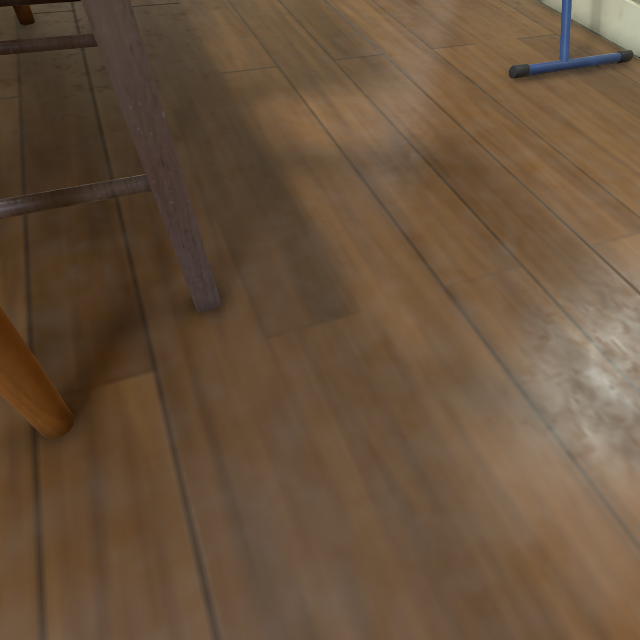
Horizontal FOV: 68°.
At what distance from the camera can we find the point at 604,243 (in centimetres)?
78.5

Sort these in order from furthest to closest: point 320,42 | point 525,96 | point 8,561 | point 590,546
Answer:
point 320,42, point 525,96, point 590,546, point 8,561

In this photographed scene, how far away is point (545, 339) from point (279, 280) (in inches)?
14.98

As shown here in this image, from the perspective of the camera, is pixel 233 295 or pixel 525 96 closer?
pixel 233 295

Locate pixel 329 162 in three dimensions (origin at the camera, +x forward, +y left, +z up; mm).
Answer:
(885, -18, 295)

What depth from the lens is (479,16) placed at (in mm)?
1410

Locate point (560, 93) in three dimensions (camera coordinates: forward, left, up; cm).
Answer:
(112.2, -57.1, 53.8)

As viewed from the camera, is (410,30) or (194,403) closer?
(194,403)

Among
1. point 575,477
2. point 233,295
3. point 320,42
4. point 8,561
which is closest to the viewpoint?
point 8,561

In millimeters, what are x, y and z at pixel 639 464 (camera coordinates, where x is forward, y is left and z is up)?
(542, -367, -166)

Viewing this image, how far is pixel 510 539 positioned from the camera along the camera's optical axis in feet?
1.58

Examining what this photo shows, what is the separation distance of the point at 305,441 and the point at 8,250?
20.72 inches

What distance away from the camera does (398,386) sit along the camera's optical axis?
23.15 inches

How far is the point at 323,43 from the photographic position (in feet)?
4.00

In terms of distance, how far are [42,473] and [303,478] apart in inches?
10.78

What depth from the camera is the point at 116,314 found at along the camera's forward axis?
2.073 ft

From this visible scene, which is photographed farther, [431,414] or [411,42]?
[411,42]

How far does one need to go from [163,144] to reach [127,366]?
276 millimetres

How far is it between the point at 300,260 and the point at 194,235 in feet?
0.68

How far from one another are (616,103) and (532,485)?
1.02m

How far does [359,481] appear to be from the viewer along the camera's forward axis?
510 mm

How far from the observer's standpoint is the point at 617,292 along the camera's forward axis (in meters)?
0.71

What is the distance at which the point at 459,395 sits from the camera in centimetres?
58.5
